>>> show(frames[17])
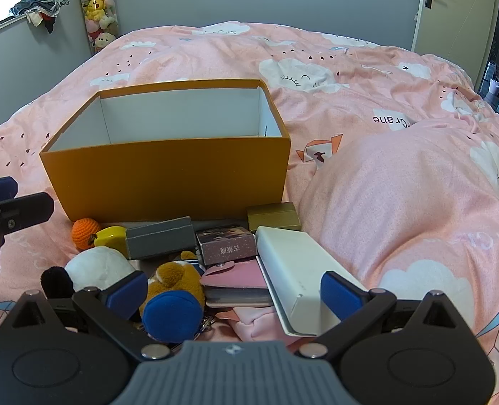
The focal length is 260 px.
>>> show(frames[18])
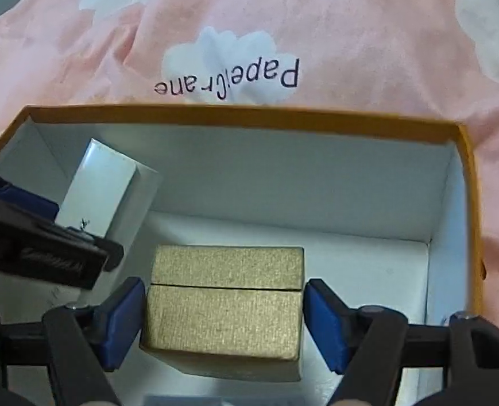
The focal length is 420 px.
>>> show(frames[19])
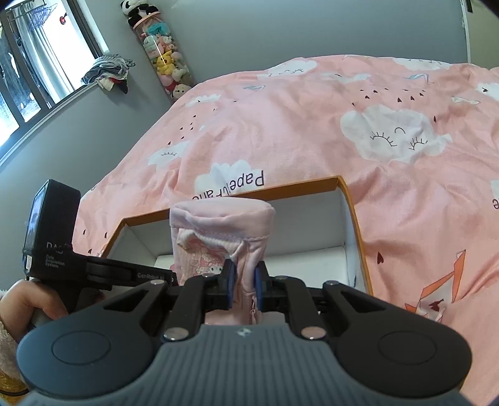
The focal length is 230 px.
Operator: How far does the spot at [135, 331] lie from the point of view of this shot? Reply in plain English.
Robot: Along the camera's viewing axis, the spot at [135, 331] is 5.4 centimetres out.
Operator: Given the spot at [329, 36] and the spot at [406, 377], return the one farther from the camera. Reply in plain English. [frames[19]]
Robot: Looking at the spot at [329, 36] and the spot at [406, 377], the one further back is the spot at [329, 36].
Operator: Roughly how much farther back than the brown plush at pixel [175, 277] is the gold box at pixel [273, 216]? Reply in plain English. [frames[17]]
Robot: The range offset of the gold box at pixel [273, 216] beyond the brown plush at pixel [175, 277] is 9.8 centimetres.
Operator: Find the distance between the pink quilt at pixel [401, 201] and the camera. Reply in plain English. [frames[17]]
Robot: Looking through the camera, the pink quilt at pixel [401, 201] is about 21.2 centimetres away.
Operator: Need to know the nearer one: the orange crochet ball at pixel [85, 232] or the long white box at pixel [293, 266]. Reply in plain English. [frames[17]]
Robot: The orange crochet ball at pixel [85, 232] and the long white box at pixel [293, 266] differ in depth, and the closer of them is the long white box.
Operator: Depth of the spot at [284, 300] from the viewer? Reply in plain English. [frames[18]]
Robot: As far as I can tell, the spot at [284, 300] is 12.5 centimetres from the camera.
